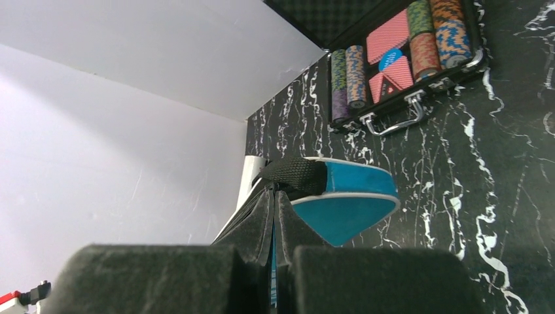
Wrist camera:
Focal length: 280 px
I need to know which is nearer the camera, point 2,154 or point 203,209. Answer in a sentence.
Of point 2,154 and point 203,209, the lower depth value goes to point 2,154.

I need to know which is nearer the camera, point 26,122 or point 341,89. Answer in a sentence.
Of point 26,122 and point 341,89, the lower depth value goes to point 341,89.

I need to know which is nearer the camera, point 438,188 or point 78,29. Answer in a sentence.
Of point 438,188 and point 78,29, the lower depth value goes to point 438,188.

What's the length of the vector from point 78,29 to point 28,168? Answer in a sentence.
A string stretched from point 78,29 to point 28,168 would measure 379 millimetres.

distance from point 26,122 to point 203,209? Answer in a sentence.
The distance of point 26,122 from point 203,209 is about 534 millimetres.

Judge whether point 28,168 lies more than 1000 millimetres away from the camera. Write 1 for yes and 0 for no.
0

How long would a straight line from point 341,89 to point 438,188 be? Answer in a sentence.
The 3D distance between point 341,89 and point 438,188 comes to 283 millimetres.

